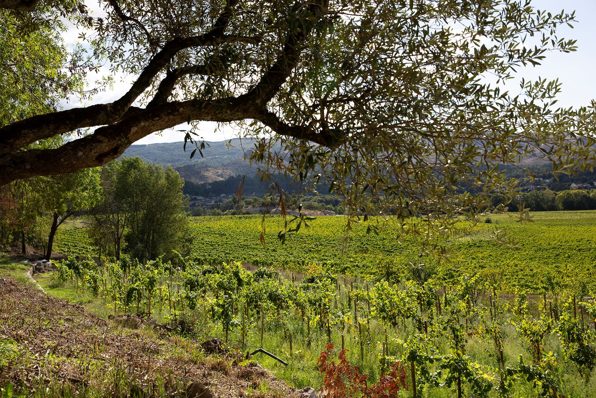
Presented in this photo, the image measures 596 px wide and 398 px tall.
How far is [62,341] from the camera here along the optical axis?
410 cm

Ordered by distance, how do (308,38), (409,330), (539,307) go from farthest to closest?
(539,307) > (409,330) > (308,38)

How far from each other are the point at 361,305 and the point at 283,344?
444 centimetres

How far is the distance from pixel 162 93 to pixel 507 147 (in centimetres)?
357

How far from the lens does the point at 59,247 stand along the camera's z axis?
4184cm

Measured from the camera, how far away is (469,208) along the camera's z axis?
338cm

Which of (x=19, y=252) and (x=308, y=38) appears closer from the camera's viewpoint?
(x=308, y=38)

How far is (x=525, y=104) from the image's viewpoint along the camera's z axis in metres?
3.15

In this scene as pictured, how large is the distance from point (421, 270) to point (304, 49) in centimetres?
2275

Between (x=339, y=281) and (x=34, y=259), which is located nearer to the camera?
(x=339, y=281)

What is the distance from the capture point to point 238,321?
8414 mm

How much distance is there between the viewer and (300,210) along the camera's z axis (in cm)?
279

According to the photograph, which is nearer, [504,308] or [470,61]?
[470,61]

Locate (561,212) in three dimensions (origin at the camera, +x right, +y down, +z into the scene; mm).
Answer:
(60988, 3195, 78562)

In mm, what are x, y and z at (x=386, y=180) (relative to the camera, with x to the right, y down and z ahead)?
(860, -182, 3295)

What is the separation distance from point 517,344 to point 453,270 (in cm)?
1617

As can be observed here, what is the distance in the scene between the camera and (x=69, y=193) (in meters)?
16.5

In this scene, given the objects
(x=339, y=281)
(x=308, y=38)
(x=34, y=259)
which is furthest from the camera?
(x=34, y=259)

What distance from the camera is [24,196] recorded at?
14211mm

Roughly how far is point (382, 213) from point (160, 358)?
311 cm

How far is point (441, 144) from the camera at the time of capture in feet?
10.4

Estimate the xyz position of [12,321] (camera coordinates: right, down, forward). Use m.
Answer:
(-3.94, 1.68, 4.68)

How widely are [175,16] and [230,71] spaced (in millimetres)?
1874
